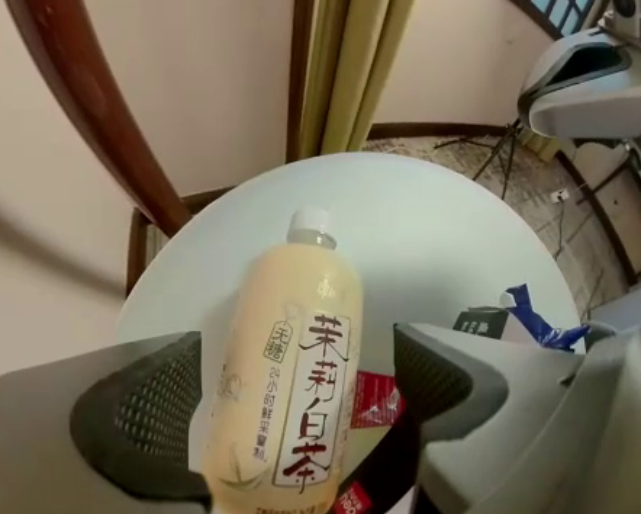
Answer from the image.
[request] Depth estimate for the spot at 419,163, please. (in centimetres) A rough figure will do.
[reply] 24cm
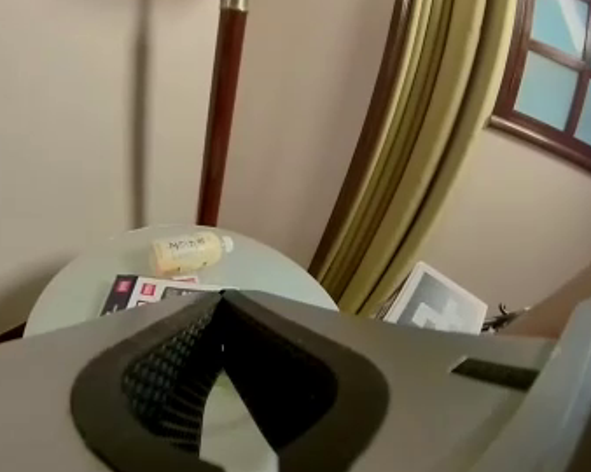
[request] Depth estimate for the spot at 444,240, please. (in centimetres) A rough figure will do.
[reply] 111cm
